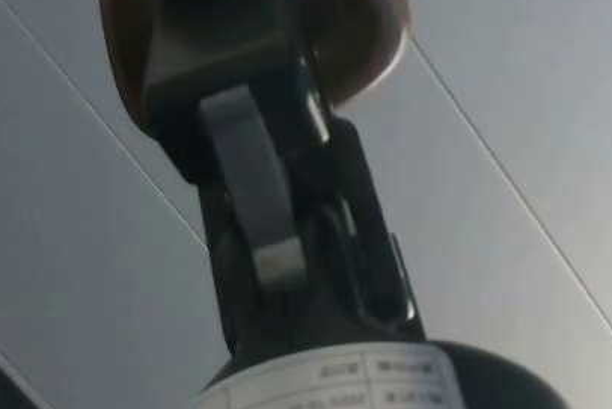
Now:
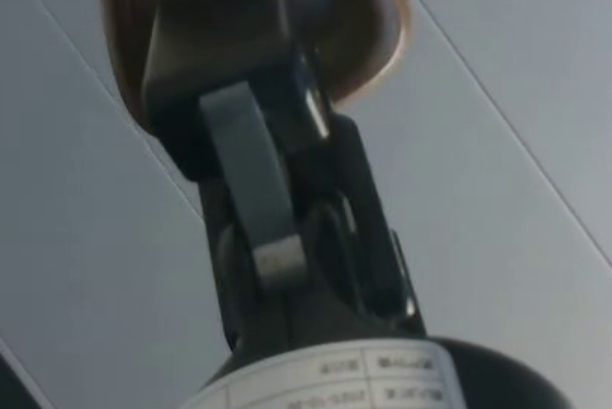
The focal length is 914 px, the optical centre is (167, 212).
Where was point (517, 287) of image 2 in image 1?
[362, 115]
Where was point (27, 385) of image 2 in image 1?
out of view
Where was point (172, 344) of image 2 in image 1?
[37, 196]
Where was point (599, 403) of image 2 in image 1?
[435, 216]
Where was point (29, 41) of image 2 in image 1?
out of view
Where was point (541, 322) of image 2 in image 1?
[384, 146]
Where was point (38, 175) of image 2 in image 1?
out of view
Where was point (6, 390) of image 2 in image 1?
out of view
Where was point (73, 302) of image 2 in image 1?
out of view
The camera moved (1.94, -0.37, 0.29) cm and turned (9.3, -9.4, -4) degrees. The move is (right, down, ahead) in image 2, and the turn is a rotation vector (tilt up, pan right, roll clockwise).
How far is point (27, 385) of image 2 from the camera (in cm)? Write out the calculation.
In image 1: out of view, so can't triangulate
Estimated depth ≈ 149.8 cm
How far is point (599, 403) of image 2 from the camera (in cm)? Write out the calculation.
In image 1: (435, 216)
Lens distortion: small
With the camera's turn undone = (435, 216) rotated by (-9.3, 9.4, 4) degrees = (607, 397)
Parallax in x = 607 - 599 = 8 px, too small to triangulate
Estimated depth ≈ 129.4 cm
